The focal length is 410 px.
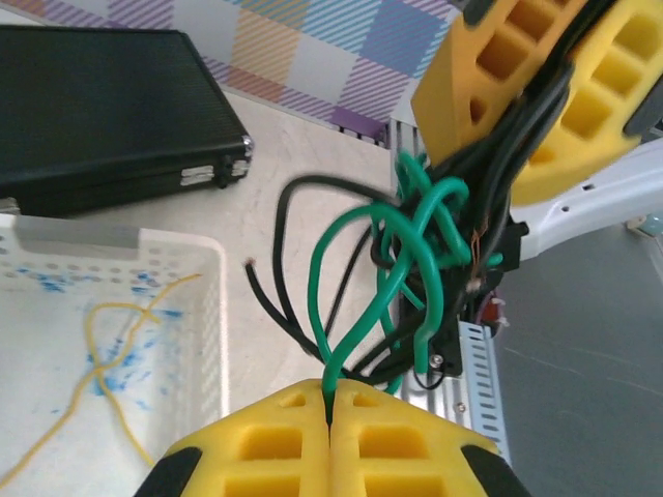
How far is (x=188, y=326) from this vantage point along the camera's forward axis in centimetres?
35.8

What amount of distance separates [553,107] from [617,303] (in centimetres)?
64.2

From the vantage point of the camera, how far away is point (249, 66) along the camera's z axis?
0.613 m

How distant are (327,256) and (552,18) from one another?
0.370 metres

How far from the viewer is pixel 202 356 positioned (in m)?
0.335

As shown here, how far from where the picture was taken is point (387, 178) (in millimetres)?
576

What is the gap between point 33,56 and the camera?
1.260 ft

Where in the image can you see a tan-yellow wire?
(114, 353)

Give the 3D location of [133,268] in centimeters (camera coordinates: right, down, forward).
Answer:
(-15.6, 1.5, 32.8)

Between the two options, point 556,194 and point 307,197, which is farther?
point 307,197

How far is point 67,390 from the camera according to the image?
0.987 ft

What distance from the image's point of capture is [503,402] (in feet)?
1.429

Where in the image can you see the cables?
(425, 237)

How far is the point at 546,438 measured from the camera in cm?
42.9

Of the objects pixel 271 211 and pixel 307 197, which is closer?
pixel 271 211

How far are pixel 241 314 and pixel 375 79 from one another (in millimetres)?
421

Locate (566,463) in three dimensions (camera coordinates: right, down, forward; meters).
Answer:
(0.251, 0.223, 0.419)

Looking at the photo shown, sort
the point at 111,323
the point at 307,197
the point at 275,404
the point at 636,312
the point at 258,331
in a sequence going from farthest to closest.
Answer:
the point at 636,312 > the point at 307,197 > the point at 258,331 > the point at 111,323 > the point at 275,404

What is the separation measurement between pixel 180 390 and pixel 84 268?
0.124m
